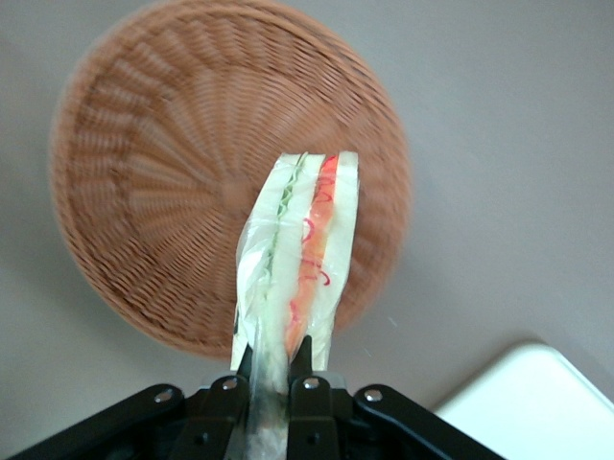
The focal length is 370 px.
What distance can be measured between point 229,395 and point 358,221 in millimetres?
238

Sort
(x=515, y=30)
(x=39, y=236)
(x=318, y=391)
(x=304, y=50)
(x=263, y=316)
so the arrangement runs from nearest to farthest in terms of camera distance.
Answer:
(x=318, y=391) → (x=263, y=316) → (x=304, y=50) → (x=515, y=30) → (x=39, y=236)

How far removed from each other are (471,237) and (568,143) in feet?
0.363

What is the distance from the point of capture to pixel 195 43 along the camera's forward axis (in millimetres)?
291

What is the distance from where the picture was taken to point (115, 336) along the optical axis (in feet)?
1.323

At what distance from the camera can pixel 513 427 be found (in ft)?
1.261

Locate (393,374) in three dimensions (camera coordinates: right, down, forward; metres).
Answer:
(0.087, 0.144, 0.384)

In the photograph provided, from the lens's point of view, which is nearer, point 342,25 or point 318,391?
point 318,391

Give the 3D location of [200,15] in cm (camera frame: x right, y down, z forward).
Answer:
(-8.0, -16.0, 26.9)

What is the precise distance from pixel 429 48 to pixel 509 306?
9.71 inches

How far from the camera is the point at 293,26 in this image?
0.263 metres

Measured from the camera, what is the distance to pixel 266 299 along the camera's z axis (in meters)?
0.143

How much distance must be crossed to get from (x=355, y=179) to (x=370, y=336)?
242 millimetres

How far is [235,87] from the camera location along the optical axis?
31.6cm

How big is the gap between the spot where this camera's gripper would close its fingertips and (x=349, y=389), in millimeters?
260

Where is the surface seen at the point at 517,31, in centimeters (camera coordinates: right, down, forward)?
(16.7, -16.4, 29.8)

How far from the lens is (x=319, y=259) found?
154 millimetres

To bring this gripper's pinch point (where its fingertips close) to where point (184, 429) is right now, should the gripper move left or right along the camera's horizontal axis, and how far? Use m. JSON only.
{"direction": "left", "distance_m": 0.018}

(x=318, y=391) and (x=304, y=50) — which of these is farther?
(x=304, y=50)

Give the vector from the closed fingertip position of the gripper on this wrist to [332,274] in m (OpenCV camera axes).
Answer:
(0.021, -0.036, -0.010)

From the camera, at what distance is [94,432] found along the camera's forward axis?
0.307ft

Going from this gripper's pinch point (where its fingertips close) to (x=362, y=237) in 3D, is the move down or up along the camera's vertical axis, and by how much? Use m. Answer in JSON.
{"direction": "up", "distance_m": 0.050}

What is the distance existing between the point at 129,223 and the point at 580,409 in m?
0.481

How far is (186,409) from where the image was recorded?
11.1 centimetres

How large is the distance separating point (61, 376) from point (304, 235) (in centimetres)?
41.9

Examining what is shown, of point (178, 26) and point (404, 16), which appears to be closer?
point (178, 26)

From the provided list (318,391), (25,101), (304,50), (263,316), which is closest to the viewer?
(318,391)
